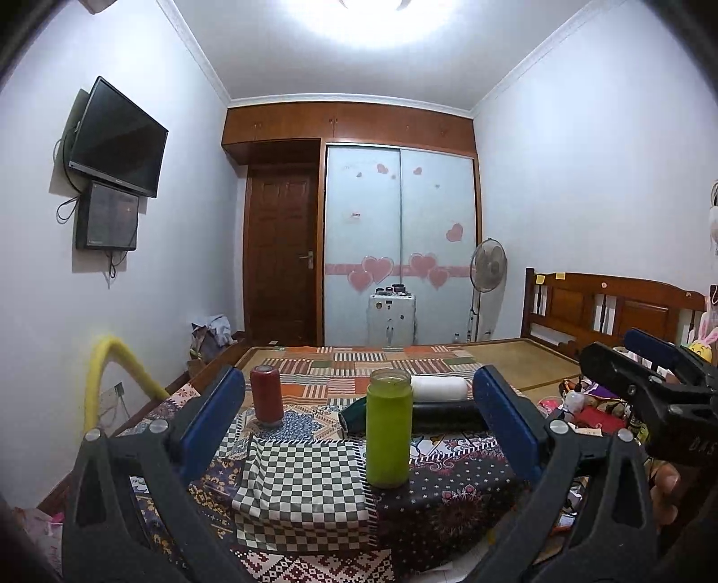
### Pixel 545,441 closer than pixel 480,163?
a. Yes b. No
a

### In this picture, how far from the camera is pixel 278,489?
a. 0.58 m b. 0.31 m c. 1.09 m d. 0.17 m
b

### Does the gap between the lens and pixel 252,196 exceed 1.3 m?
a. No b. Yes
b

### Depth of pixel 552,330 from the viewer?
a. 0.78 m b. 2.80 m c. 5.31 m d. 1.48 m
d

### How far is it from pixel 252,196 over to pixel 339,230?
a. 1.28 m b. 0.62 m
a

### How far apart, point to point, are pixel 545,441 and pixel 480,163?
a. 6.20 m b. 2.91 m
b

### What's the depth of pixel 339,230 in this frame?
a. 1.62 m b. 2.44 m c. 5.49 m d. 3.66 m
b

